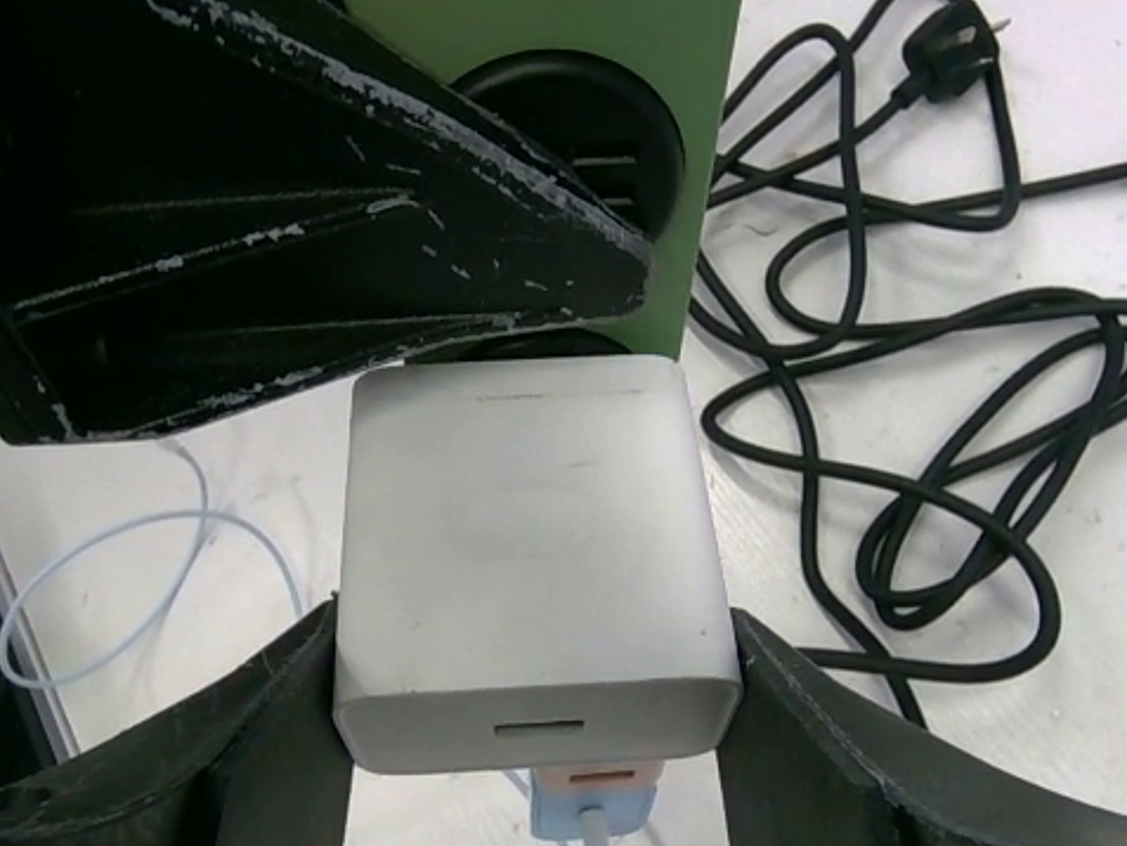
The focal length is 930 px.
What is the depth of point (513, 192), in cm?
10.9
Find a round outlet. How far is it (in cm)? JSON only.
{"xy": [577, 135], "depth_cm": 11.4}
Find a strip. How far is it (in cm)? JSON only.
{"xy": [556, 8], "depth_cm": 10.2}
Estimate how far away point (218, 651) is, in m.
0.466
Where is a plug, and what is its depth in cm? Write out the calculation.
Position in the image: (530, 551)
Edge pixels: (519, 359), (541, 765)
Size in pixels = √((541 − 519)² + (765 − 359)²) = 407 px
Actual size ≈ 6.0 cm
Distance from the camera = focal length × actual size ÷ size in pixels = 930 × 6.0 ÷ 407 = 13.7 cm
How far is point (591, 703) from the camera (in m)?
0.120
